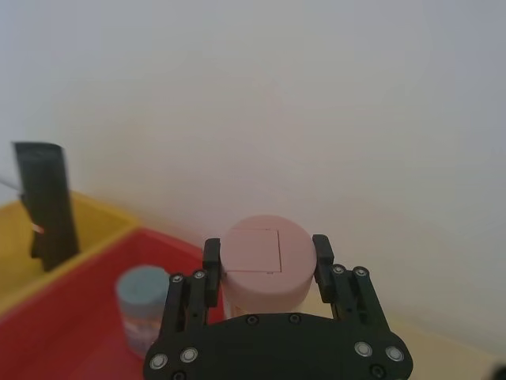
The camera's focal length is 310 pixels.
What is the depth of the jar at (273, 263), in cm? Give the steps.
Real span ≈ 4.7 cm
Edge pixels: (222, 268), (315, 259)
Span in pixels = √((315 - 222)² + (268 - 259)²) = 93 px
Distance from the camera = focal length × real span / span in pixels = 310 × 4.7 / 93 = 15.7 cm
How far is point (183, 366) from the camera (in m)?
0.098
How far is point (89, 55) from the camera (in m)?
0.385
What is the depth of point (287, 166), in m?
0.309
